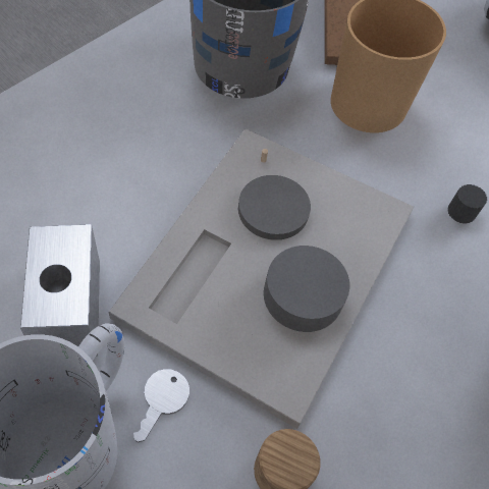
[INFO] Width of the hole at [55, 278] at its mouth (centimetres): 2.0 centimetres
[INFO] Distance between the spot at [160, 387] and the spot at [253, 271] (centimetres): 9.9 centimetres
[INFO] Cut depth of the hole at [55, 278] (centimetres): 2.0 centimetres
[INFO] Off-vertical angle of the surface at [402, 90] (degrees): 3°
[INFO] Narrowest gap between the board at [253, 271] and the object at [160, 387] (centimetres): 0.9 centimetres
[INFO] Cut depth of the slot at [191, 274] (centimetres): 0.6 centimetres
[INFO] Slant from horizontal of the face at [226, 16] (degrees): 89°
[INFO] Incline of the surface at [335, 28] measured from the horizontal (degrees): 8°
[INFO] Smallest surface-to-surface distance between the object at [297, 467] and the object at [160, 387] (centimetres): 5.2 centimetres
